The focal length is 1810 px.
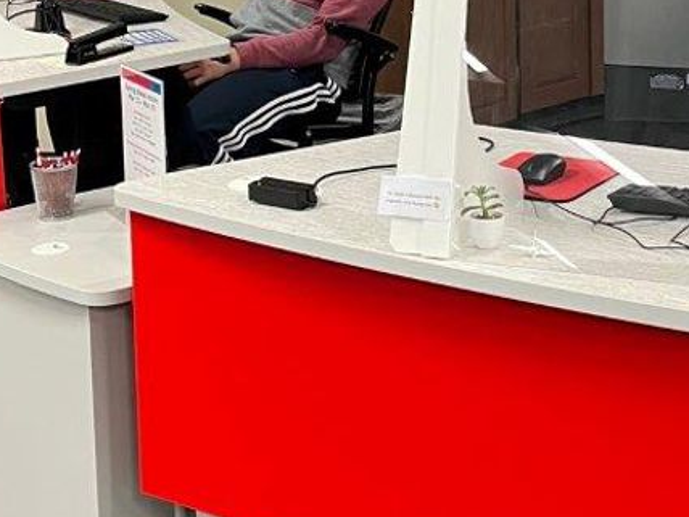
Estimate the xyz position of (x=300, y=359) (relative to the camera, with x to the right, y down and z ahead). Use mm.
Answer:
(-60, 139, 2485)

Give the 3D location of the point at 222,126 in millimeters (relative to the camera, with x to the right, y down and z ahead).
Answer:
(-295, -321, 4433)

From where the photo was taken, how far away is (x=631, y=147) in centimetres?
230

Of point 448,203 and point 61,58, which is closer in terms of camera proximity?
point 448,203

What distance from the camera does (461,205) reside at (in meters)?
2.25

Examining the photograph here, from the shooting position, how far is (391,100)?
470 cm

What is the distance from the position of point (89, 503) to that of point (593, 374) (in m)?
1.00

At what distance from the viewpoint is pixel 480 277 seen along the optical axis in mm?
2156

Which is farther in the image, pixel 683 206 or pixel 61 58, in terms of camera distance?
pixel 61 58

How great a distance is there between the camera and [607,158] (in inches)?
90.8

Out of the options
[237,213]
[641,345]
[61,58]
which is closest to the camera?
[641,345]

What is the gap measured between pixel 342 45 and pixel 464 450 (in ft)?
7.67

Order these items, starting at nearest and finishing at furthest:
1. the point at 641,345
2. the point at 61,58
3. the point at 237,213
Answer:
the point at 641,345 < the point at 237,213 < the point at 61,58

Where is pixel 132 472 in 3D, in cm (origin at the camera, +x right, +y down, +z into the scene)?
(-33, 33, 284)

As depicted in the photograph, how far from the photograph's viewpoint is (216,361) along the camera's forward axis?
260cm

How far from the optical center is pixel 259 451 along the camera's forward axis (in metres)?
2.57

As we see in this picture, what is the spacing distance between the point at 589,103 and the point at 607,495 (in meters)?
0.51

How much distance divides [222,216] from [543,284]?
22.4 inches

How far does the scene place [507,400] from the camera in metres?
2.24

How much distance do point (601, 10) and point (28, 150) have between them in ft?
7.58

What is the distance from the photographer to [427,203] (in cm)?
223

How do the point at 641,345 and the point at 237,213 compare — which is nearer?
the point at 641,345

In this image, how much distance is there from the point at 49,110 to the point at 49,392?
1.68 metres
